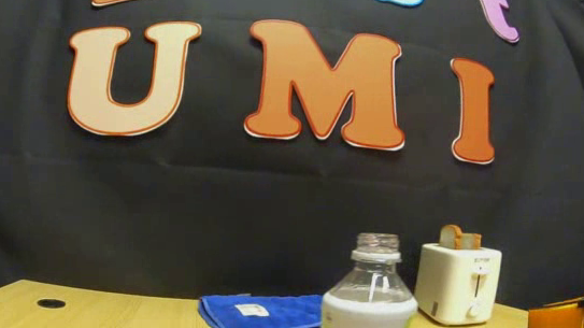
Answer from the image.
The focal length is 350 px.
> Depth of the point at 451,100 from the viewer?
82 centimetres.
> Depth reading at the point at 140,302?
57 centimetres.
> In this picture, how far from the camera is the point at 130,166?
63 centimetres.
> Estimate the distance from the camera to the point at 244,154.
69 centimetres.
> Give me the depth of the point at 93,8.
68 centimetres.
> From the camera, how far is the point at 245,265?
68 centimetres.
> Estimate how far from the lens the point at 262,208 is.
69 centimetres.
